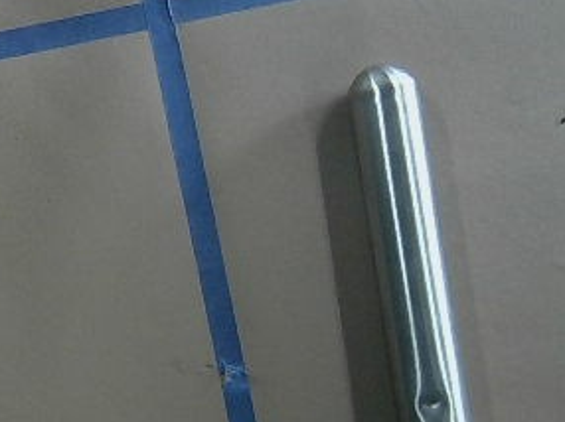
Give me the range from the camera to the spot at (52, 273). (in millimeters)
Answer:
around 326 millimeters
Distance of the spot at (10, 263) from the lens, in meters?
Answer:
around 0.323 meters
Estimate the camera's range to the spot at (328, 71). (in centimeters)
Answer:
around 33.8 centimeters
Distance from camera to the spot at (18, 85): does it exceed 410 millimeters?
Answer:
no
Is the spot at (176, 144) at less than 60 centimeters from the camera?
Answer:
yes
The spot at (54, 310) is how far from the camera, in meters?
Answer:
around 0.326 meters
